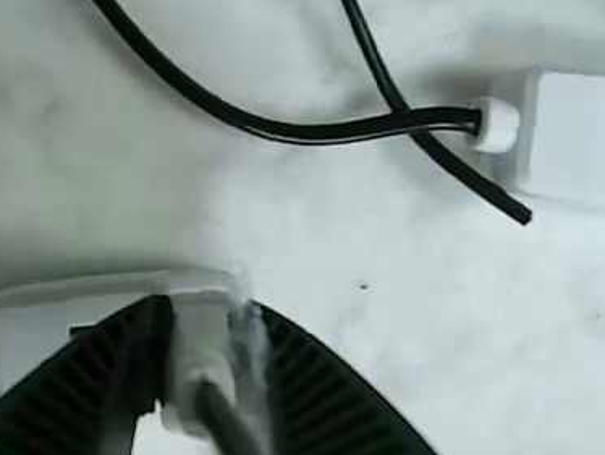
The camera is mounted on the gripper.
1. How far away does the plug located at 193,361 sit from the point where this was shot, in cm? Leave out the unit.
11.5
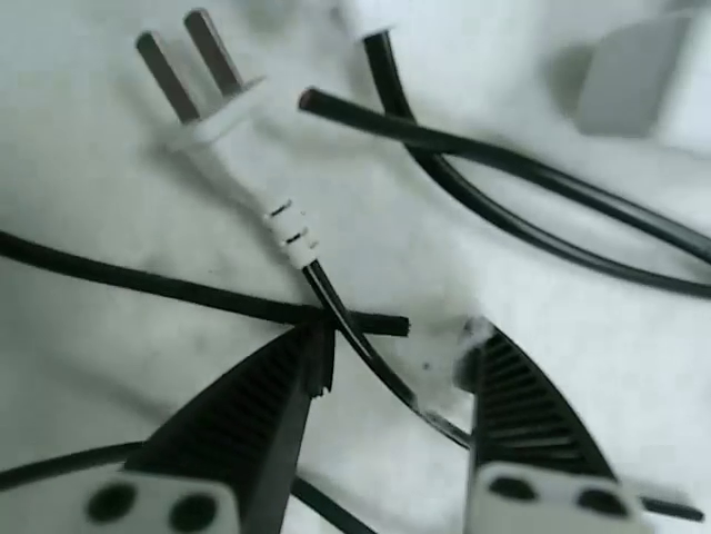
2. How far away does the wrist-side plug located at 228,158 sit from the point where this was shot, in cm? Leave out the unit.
10.6
